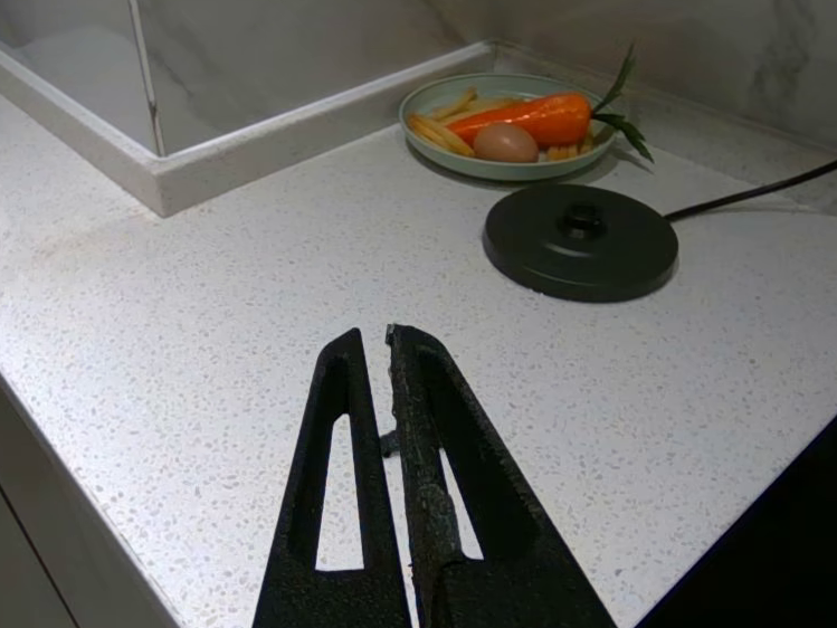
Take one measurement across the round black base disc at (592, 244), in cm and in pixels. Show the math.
True size ≈ 13.7 cm
Edges: (485, 228), (675, 257)
Size in the image = √((675 - 485)² + (257 - 228)²) = 192 px
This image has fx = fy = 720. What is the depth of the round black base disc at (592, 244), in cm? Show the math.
Distance = focal length · true size / size in the image = 720 · 13.7 / 192 = 51.4 cm
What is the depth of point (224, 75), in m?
0.586
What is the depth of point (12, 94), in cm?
77.1
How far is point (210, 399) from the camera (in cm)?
44.8
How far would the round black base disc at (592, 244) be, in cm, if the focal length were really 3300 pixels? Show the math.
Distance = focal length · true size / size in the image = 3300 · 13.7 / 192 = 235.5 cm
